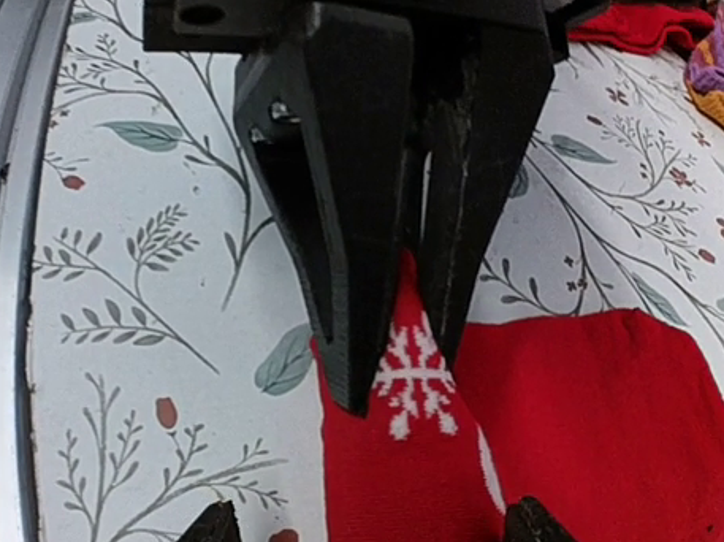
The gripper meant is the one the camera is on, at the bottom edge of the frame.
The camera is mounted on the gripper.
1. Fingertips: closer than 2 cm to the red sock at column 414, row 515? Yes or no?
yes
